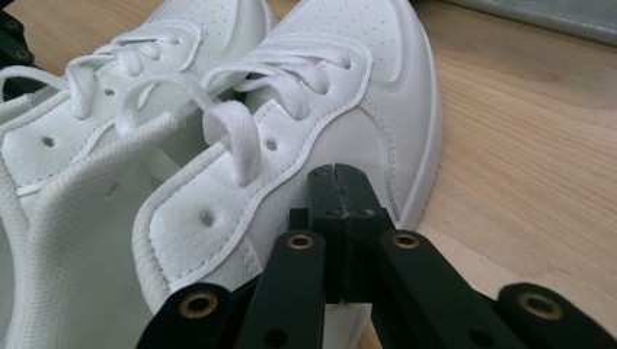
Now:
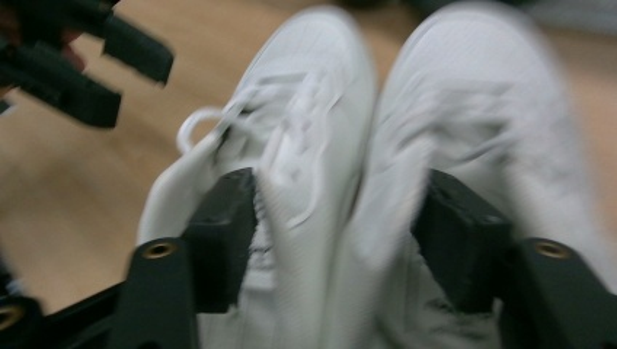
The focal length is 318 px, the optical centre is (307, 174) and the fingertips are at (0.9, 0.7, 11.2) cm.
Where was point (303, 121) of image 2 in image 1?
[115, 84]
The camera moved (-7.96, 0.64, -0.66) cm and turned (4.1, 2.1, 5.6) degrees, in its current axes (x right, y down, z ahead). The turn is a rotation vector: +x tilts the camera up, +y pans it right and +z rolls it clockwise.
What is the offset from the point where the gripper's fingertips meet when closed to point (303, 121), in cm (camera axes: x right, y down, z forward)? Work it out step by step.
Match in image 1: (115, 84)
Lens distortion: small
Without the rotation = (115, 84) rotated by (-4.1, -2.1, -5.6) degrees = (95, 126)
Disparity in x = 95 - 303 = -208 px
Pixels from centre = 95 - 307 = -212 px
Depth = (focal length × move right - pixels from centre × move ahead) / disparity = (318 × (-7.96) - (-212) × (-0.66)) / (-208) = (-2531.28 - 139.92) / (-208) = -2671.2 / (-208) = 12.8 cm
Right of the camera = (x - centre x) × depth / focal length = (303 - 307) × 12.8 / 318 = -0.2 cm
Down from the camera = (y - centre y) × depth / focal length = (121 - 174) × 12.8 / 318 = -2.1 cm
Offset = (right, down, depth) - fingertips = (-0.2, -2.1, 12.8) - (0.9, 0.7, 11.2) = (-1.1, -2.8, 1.6) cm
If I closed now, would that point be between the fingertips? no
